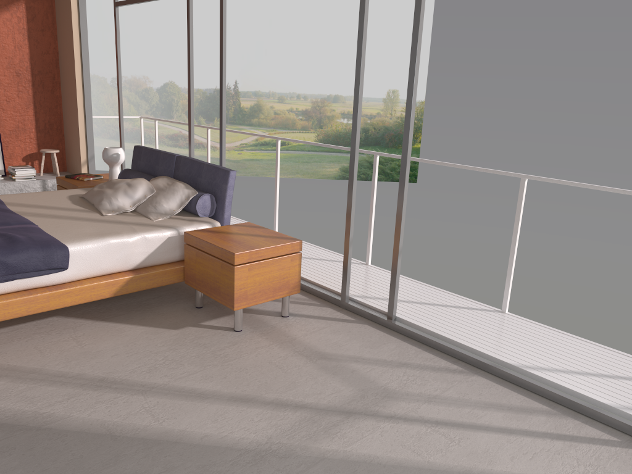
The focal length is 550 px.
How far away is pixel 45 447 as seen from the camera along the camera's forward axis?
241cm

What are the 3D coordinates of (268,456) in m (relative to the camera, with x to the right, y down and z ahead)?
(-0.21, 0.97, 2.42)

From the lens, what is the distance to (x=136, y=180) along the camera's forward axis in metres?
4.47

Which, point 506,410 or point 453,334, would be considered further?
point 453,334

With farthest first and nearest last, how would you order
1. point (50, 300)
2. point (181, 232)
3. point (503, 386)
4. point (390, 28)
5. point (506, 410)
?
point (390, 28)
point (181, 232)
point (50, 300)
point (503, 386)
point (506, 410)

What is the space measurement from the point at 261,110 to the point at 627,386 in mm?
22041

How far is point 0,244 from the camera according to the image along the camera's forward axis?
3243 millimetres

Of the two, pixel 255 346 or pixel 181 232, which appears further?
pixel 181 232

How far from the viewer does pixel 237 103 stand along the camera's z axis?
23.6 metres

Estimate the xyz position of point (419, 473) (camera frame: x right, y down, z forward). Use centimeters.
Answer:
(45, 102, 236)

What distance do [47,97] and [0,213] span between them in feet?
13.4

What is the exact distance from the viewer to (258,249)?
353 centimetres

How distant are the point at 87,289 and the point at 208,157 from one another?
3.38 meters

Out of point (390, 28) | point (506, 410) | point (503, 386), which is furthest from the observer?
point (390, 28)

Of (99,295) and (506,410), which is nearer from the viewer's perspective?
(506,410)

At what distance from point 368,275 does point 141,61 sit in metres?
21.4

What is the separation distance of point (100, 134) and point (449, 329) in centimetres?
2304

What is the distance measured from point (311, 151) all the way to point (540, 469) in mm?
22467

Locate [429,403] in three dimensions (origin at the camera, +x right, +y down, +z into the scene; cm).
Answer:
(60, 88, 289)

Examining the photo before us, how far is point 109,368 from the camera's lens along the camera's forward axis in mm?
3092

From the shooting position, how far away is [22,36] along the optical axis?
278 inches

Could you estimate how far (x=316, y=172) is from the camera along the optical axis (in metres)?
24.6

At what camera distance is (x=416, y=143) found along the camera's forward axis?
24.5m
